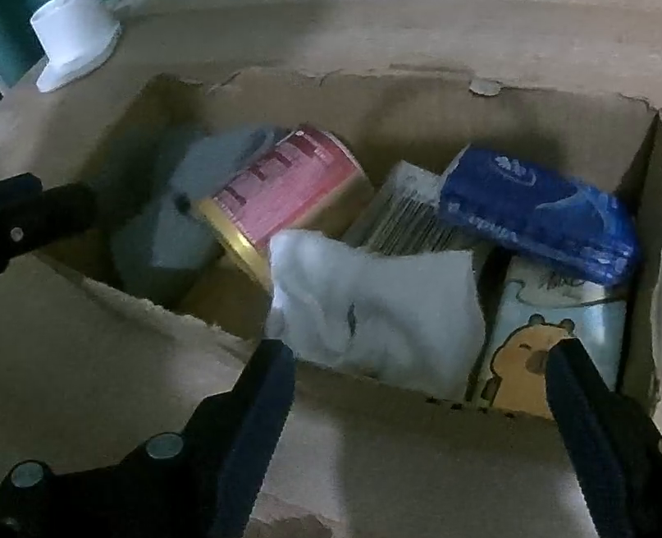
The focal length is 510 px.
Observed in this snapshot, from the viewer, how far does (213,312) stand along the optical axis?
241mm

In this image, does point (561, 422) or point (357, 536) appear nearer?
point (561, 422)

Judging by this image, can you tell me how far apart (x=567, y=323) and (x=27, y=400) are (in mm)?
282

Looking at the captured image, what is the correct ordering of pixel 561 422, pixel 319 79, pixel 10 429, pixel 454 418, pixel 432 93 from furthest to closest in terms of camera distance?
pixel 10 429 > pixel 319 79 > pixel 432 93 > pixel 454 418 > pixel 561 422

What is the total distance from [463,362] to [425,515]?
0.232 feet

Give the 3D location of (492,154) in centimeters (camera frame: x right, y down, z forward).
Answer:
(6.3, -4.5, 18.7)

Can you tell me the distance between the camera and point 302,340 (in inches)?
6.86

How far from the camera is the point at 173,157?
10.51 inches

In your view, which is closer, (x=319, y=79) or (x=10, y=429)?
(x=319, y=79)

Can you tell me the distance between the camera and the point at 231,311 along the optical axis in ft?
0.782

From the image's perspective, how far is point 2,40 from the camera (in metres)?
0.514

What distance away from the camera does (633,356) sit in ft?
0.439

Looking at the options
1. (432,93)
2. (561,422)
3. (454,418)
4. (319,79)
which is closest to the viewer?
(561,422)

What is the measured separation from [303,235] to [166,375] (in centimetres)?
11.1

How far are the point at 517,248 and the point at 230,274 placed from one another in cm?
14.4

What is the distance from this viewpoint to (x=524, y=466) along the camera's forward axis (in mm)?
164

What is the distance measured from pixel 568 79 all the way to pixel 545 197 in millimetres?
152

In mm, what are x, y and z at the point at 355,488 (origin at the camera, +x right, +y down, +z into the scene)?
(7, 83, 180)

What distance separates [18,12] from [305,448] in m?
0.675

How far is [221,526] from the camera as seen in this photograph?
70mm

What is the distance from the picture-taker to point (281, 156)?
0.205 meters

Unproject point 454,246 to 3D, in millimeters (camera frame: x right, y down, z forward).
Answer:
(46, -8, 183)

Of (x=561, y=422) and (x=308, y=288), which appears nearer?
(x=561, y=422)
